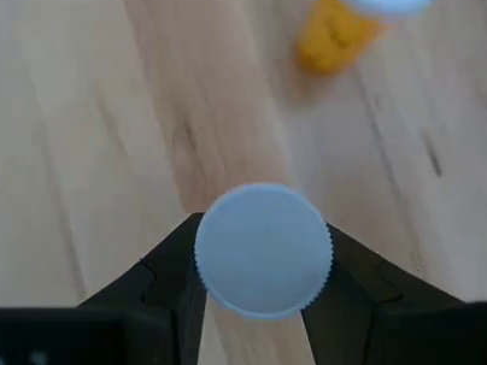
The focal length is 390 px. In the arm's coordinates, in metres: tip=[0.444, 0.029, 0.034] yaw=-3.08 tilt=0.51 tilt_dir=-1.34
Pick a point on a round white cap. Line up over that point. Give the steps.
Round white cap: at (262, 243)
Where the gripper would land: (247, 228)
Error right in the picture: about 0.002 m
Error up in the picture: about -0.002 m
Picture right, in the arm's axes = (cos(yaw), sin(yaw)) = (cos(-3.08), sin(-3.08)) = (-0.998, -0.062)
Picture up, in the arm's axes = (-sin(yaw), cos(yaw)) = (0.062, -0.998)
Move = error right * picture right + error up * picture up = 0.002 * (-0.998, -0.062) + (-0.002) * (0.062, -0.998) = (-0.002, 0.002) m
New position = tip + move = (0.444, 0.029) + (-0.002, 0.002) = (0.442, 0.031) m
Distance to move = sqrt((-0.002)^2 + 0.002^2) = 0.003 m
Lined up before the move (within 0.02 m)? 0.003 < 0.02, so yes
